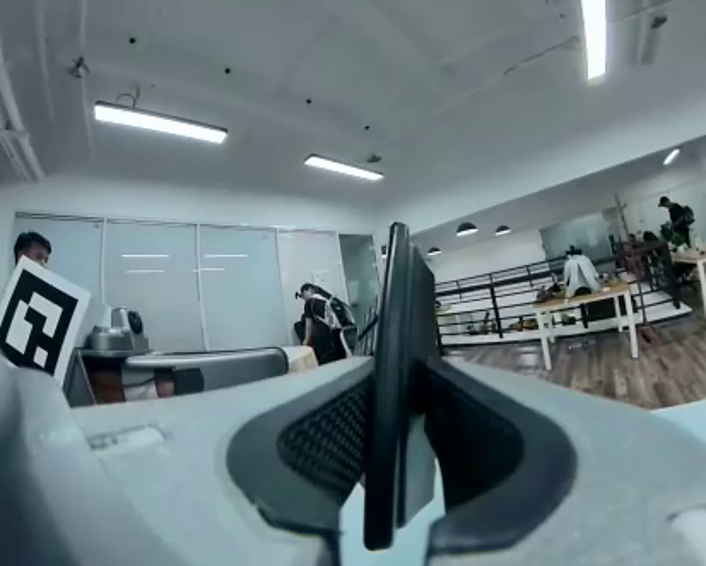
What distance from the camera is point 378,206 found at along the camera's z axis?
500.9 centimetres

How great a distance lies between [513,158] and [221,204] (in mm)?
4139

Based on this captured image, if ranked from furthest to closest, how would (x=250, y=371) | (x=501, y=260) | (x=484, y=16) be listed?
(x=501, y=260), (x=484, y=16), (x=250, y=371)

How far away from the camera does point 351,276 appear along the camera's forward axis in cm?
475.0

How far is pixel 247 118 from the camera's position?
287.3 cm

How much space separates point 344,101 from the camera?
281.7 centimetres

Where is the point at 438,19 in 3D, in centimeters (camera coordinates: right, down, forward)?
(70.1, -249.5, 158.0)

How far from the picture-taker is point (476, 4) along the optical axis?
133.1 centimetres

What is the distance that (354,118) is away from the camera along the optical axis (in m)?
3.183

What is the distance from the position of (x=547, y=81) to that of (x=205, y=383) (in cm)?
427.8

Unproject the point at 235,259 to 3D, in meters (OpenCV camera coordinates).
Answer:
(-1.516, -0.266, 3.292)

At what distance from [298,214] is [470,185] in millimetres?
2770

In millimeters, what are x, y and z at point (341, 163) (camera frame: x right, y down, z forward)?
(-181, -1401, 2870)

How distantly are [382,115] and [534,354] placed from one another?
3.832 metres

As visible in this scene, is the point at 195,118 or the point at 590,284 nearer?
the point at 590,284

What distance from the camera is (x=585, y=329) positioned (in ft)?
8.558

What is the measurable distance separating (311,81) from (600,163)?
3813mm

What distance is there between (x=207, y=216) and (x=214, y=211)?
0.392ft

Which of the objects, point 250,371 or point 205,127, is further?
point 205,127

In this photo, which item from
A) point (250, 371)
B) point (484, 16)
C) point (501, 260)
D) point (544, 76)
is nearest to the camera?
point (250, 371)

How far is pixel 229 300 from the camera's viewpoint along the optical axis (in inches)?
125.73

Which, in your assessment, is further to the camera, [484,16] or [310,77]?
[310,77]

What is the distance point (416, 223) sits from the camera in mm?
4390
